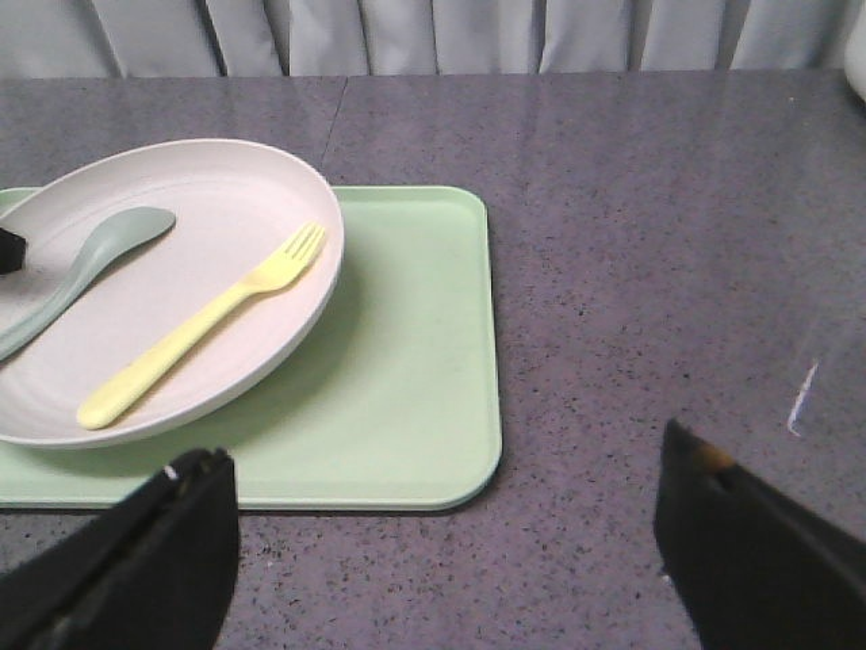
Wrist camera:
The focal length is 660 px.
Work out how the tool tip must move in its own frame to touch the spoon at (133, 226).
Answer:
left by 20.3 centimetres, then down by 3.5 centimetres, then forward by 34.0 centimetres
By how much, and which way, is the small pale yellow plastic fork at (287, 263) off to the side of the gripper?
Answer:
left by 9.6 centimetres
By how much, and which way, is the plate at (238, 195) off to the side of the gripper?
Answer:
left by 13.6 centimetres
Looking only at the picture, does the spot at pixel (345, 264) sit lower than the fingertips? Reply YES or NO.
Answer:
NO
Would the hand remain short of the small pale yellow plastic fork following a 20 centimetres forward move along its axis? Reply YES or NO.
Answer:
YES
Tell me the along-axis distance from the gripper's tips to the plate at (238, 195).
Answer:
35.7 centimetres
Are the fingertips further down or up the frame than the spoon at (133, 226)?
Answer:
down
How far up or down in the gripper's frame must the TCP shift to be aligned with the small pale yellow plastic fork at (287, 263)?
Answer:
down by 5.1 centimetres
